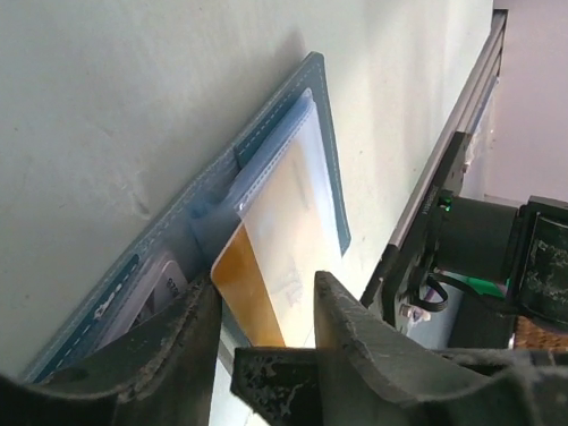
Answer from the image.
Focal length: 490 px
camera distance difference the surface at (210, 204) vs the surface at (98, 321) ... 2.1 cm.
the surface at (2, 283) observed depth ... 9.1 cm.
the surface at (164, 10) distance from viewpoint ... 11.3 cm.
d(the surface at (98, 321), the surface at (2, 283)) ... 2.6 cm.
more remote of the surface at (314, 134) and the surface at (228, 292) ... The surface at (314, 134).
